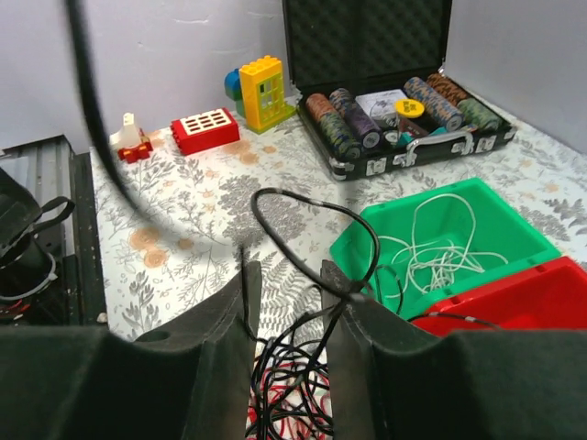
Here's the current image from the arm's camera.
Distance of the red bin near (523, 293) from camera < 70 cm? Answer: Yep
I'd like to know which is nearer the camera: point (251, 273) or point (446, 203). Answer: Point (251, 273)
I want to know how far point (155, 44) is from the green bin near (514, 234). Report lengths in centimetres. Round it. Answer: 61 cm
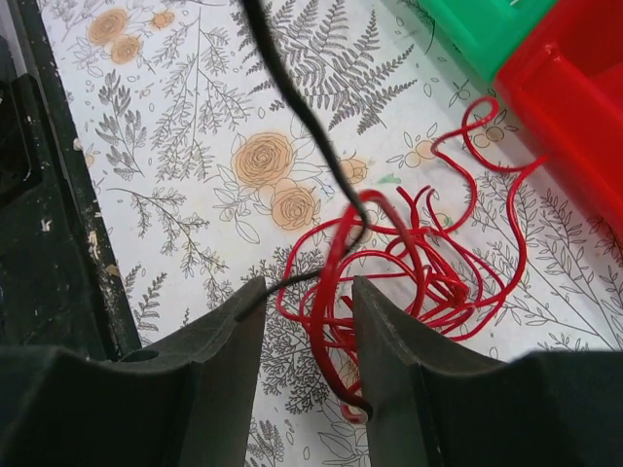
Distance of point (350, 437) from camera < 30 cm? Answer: Yep
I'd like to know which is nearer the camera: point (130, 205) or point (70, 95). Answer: Point (130, 205)
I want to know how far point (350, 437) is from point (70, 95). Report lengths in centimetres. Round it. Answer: 33 cm
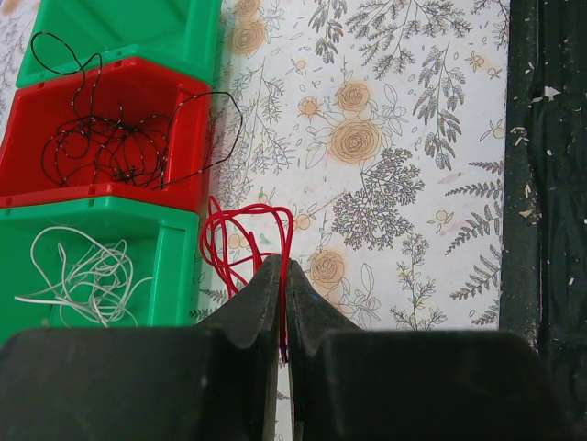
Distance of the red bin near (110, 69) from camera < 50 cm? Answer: Yep
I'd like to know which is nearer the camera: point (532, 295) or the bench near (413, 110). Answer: Point (532, 295)
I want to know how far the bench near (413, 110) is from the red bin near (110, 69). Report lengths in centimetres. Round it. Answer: 25 cm
